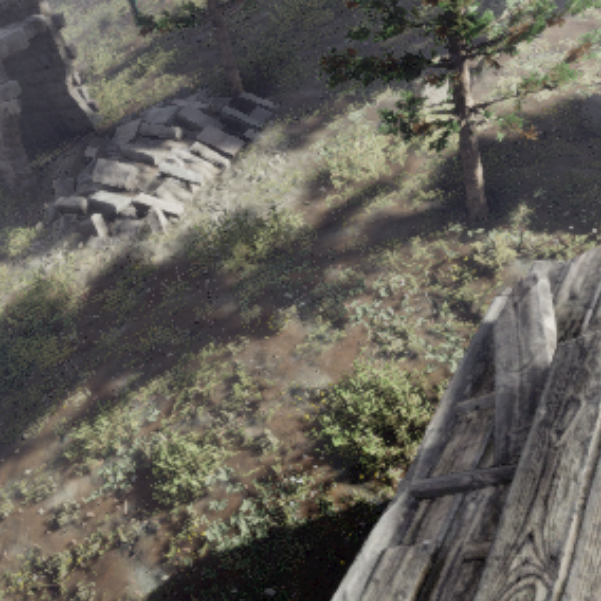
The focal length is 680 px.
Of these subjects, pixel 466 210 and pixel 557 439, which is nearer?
pixel 557 439

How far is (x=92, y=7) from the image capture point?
31.6 meters

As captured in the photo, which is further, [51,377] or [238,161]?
[238,161]

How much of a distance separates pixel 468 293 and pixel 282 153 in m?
7.07

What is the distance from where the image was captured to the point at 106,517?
10.2 metres

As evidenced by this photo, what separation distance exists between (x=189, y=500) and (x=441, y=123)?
724cm

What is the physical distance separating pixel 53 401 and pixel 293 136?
8.94 metres

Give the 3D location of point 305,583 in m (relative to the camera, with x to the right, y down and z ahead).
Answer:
(0.06, 3.72, 8.55)

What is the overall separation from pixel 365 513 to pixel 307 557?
0.98 meters

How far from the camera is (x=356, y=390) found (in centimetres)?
1072

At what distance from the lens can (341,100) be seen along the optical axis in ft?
59.7

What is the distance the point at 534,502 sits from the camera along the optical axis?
378 cm

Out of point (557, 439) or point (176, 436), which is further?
point (176, 436)

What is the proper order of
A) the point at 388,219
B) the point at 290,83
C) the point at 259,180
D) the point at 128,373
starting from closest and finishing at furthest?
the point at 128,373, the point at 388,219, the point at 259,180, the point at 290,83

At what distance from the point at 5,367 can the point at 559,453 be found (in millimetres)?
13335

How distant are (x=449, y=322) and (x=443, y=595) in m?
7.85

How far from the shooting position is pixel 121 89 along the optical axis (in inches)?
930

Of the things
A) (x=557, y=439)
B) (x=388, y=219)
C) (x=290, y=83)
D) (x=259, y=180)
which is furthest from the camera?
(x=290, y=83)

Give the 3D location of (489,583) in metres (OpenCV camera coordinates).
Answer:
(0.98, 1.50, 3.55)

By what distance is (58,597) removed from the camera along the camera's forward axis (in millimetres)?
9501

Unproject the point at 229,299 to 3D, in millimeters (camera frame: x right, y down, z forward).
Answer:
(-1455, 27, 13433)

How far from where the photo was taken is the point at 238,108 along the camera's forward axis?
19255 millimetres

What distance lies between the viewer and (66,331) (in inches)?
574
